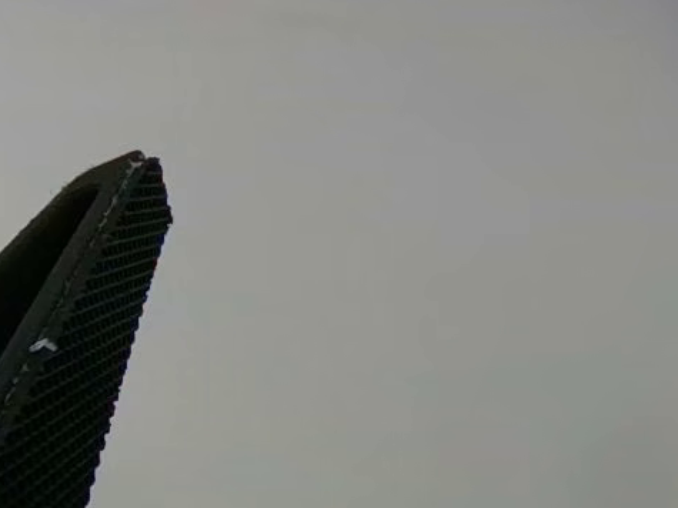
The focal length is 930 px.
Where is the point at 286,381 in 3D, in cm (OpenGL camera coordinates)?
(-1.4, -3.7, -27.4)

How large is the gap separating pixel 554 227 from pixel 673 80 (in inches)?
4.72

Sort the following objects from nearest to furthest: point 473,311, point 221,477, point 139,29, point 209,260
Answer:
point 221,477
point 473,311
point 209,260
point 139,29

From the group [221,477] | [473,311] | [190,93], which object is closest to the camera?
[221,477]

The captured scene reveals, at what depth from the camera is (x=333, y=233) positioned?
1.057 feet

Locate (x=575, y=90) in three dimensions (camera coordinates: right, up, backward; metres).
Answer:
(0.102, 0.070, -0.387)

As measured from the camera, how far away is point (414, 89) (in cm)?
39.0

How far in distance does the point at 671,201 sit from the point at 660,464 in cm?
11.9

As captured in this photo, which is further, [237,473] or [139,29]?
[139,29]

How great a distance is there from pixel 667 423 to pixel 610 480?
0.028 metres

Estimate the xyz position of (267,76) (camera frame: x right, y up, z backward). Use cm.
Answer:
(-2.9, 7.6, -39.9)

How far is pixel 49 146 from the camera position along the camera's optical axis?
0.362 m

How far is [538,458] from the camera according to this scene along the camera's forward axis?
0.824 ft

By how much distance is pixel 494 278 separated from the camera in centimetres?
30.3

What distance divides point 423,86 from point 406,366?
0.154 m

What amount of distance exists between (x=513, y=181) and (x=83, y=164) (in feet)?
0.520

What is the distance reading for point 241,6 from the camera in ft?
1.461

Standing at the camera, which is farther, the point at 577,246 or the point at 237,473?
the point at 577,246

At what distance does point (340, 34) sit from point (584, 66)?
0.366 ft

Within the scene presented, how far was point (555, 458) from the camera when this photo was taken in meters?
0.251

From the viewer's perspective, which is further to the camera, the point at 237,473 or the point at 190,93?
the point at 190,93

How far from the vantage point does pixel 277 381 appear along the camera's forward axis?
0.274 meters

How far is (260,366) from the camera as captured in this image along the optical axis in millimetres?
279
